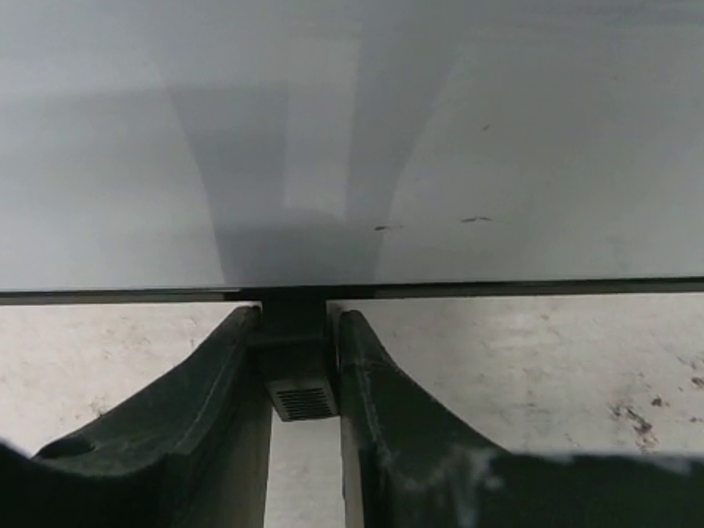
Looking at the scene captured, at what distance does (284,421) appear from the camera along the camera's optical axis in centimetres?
15.8

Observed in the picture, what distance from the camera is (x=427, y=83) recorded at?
7.5 centimetres

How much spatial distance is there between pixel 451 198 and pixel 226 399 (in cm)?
4.4

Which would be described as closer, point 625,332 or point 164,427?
point 164,427

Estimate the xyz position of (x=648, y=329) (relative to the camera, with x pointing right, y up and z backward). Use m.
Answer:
(0.063, -0.014, -0.145)

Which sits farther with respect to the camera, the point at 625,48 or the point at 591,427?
the point at 591,427

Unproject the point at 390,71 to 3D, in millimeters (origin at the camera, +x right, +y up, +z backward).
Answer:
(4, 21, -73)

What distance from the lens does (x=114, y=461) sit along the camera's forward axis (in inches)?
2.61

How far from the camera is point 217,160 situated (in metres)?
0.091

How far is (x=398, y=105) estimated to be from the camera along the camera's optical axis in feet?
0.258

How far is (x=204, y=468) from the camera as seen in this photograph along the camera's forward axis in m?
0.069

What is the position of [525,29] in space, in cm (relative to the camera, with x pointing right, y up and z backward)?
(1.7, 2.4, -6.7)

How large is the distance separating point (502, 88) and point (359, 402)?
4.5 cm

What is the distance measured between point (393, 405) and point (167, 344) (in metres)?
0.084

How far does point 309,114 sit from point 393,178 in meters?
0.018

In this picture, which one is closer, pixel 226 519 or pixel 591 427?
pixel 226 519

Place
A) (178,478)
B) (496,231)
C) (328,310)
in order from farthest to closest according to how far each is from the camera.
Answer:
(328,310), (496,231), (178,478)

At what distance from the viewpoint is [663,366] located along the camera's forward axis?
0.147 m

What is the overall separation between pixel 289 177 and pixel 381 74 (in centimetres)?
2.6

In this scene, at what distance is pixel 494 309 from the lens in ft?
0.480

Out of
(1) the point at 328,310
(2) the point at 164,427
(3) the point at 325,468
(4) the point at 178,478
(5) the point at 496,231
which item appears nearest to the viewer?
(4) the point at 178,478

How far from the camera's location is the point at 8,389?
166mm

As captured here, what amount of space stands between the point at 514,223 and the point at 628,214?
0.017 meters
